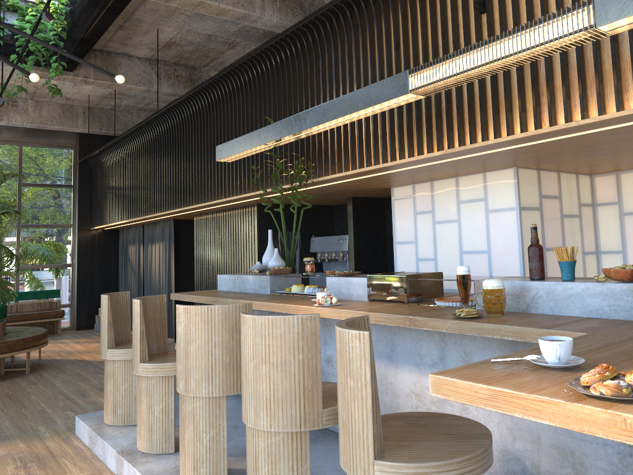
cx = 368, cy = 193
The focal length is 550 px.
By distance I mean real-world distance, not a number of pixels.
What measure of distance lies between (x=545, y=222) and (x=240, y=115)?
11.9 feet

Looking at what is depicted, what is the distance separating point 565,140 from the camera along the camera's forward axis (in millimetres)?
3509

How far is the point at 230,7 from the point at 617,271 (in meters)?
4.86

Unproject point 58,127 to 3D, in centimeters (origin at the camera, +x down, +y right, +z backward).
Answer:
(-128, -600, -1061)

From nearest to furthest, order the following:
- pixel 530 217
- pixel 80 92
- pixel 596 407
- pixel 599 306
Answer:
pixel 596 407, pixel 599 306, pixel 530 217, pixel 80 92

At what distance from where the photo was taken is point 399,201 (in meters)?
5.75

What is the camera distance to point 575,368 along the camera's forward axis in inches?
56.7

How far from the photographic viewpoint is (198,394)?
9.63 feet

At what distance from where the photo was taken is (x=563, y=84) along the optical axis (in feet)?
10.5

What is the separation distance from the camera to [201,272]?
27.3ft

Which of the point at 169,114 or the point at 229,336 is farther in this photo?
the point at 169,114

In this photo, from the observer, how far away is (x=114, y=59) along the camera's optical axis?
8.15m

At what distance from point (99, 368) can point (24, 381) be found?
84 centimetres

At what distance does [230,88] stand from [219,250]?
2455 mm

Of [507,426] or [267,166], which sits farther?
[267,166]

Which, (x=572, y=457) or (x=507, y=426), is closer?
(x=572, y=457)

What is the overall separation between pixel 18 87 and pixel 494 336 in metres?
6.98

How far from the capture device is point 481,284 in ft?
9.36

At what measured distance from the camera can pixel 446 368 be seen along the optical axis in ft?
9.91

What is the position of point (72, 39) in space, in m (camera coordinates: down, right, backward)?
(-1.86, -3.58, -6.61)

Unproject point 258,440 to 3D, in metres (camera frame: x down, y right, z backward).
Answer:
(1.07, -0.48, -2.38)

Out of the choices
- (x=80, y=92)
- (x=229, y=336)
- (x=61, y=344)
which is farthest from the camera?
(x=80, y=92)

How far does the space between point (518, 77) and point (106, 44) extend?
21.7ft
